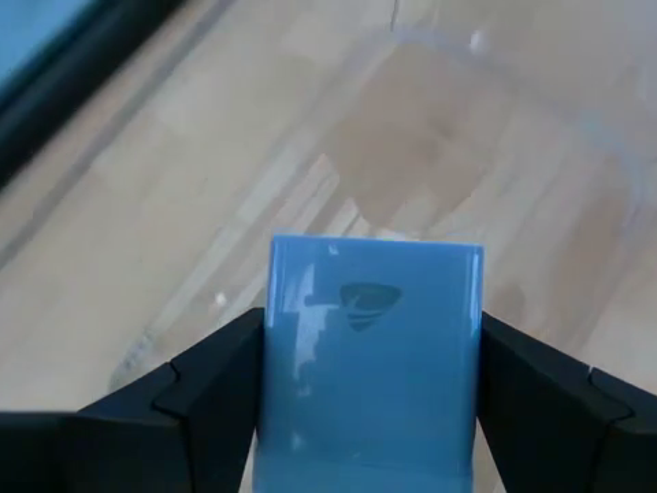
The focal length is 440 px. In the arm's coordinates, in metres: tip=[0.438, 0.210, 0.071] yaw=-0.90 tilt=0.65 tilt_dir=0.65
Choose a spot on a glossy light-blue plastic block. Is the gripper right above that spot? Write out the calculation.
Glossy light-blue plastic block: at (372, 358)
Spot straight below the gripper: (362, 328)
Gap right in the image ≈ 0.000 m
Gap up in the image ≈ -0.009 m
Image right, in the arm's axes = (cos(yaw), sin(yaw)) = (cos(-0.90), sin(-0.90)) = (0.622, -0.783)
Image up, in the arm's axes = (-sin(yaw), cos(yaw)) = (0.783, 0.622)
Move = gap right × image right + gap up × image up = 0.000 × (0.622, -0.783) + (-0.009) × (0.783, 0.622) = (-0.007, -0.006) m
Target = tip + move = (0.438, 0.210) + (-0.007, -0.006) = (0.431, 0.204) m
Length of the move = √((-0.007)² + (-0.006)²) = 0.009 m
Lined up (within 0.02 m)? 0.009 < 0.02, so yes
